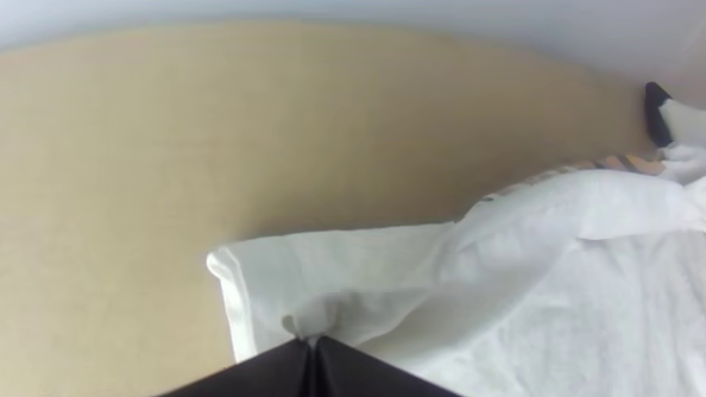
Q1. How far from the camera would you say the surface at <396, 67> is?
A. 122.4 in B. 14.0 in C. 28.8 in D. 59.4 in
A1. B.

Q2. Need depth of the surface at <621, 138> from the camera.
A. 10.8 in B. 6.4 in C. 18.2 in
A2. C.

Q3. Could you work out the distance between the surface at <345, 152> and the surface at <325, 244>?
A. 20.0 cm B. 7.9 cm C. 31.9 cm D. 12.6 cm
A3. B.

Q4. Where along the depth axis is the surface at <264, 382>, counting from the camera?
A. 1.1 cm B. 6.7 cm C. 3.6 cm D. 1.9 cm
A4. B.

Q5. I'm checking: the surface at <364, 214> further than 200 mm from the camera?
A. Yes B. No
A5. A.

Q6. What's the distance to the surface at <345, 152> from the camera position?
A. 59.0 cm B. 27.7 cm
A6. B.

